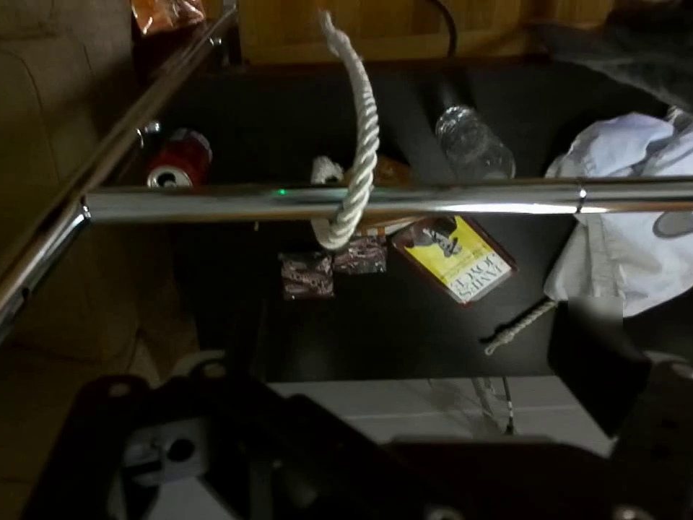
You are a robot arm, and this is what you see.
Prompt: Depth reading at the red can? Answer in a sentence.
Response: The depth of the red can is 63.3 cm.

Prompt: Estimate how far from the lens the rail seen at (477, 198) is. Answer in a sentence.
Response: The z-distance from the camera to the rail seen at (477, 198) is 32.8 cm.

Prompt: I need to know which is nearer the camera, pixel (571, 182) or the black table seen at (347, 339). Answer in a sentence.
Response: Comparing how far pixel (571, 182) and the black table seen at (347, 339) are from the camera, the nearer is pixel (571, 182).

